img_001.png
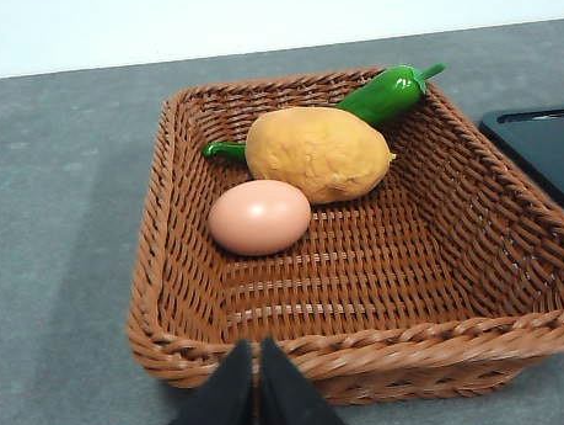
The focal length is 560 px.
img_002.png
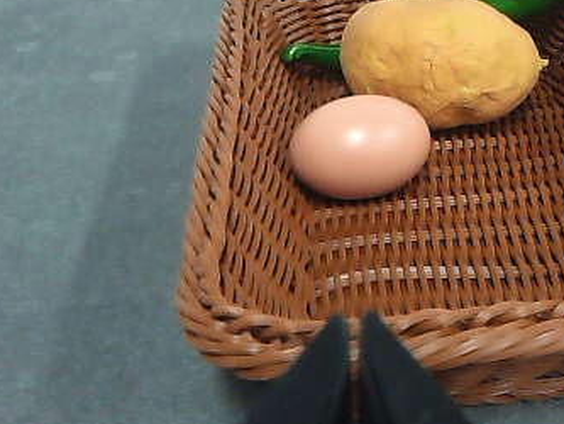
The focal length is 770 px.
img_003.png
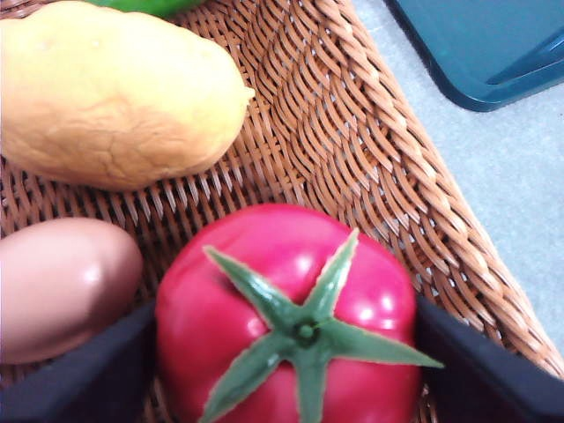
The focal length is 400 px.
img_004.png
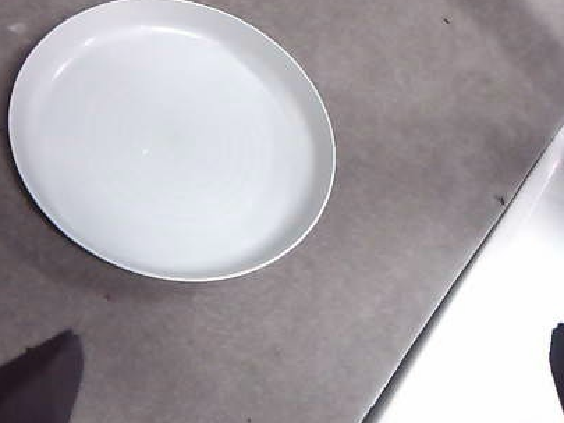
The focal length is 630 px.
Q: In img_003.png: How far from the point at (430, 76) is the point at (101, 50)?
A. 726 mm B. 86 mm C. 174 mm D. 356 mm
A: C.
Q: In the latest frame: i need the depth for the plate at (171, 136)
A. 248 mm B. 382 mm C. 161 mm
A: B.
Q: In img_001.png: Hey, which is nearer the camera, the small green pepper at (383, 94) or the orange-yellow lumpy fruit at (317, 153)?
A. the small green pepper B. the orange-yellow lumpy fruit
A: B.
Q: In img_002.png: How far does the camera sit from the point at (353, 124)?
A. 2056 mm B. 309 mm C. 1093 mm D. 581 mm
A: B.
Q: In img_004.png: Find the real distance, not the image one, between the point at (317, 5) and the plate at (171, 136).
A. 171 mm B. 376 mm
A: A.
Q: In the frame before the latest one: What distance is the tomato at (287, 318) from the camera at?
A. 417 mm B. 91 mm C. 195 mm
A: B.
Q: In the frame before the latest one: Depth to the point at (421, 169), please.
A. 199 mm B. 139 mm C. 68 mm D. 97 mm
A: B.
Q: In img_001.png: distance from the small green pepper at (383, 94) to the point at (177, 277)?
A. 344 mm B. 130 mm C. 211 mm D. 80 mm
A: C.
